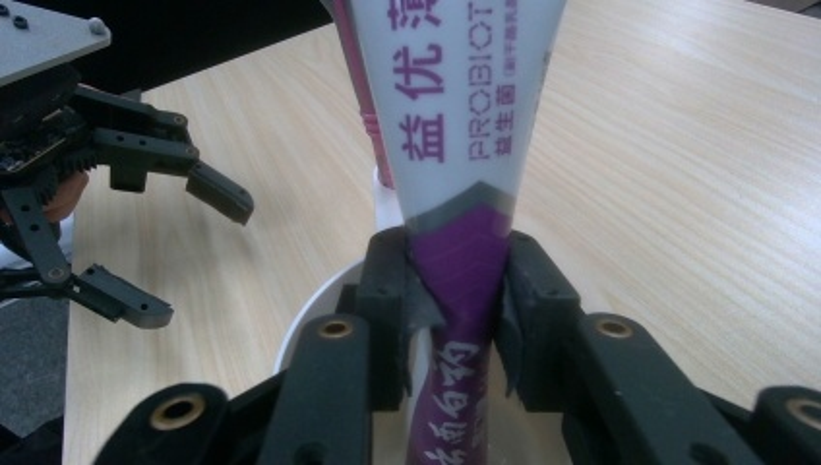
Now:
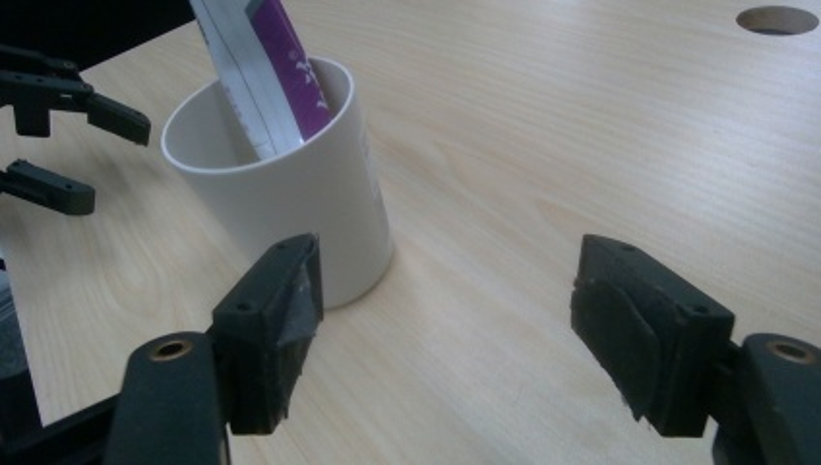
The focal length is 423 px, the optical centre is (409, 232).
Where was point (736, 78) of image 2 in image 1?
out of view
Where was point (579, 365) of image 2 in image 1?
out of view
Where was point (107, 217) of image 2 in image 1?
[183, 296]
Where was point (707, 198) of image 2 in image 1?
out of view
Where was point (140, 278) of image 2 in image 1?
hidden
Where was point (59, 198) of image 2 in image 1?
[129, 309]
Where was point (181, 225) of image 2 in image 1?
[265, 337]
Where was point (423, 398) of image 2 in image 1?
out of view
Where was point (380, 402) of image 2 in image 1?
out of view
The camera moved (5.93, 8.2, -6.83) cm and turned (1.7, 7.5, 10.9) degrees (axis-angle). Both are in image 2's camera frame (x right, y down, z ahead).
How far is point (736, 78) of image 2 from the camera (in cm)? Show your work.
Same point in image 1: out of view, so can't triangulate
Depth ≈ 27.8 cm
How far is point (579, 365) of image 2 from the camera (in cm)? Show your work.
Same point in image 1: out of view, so can't triangulate
Depth ≈ 17.3 cm
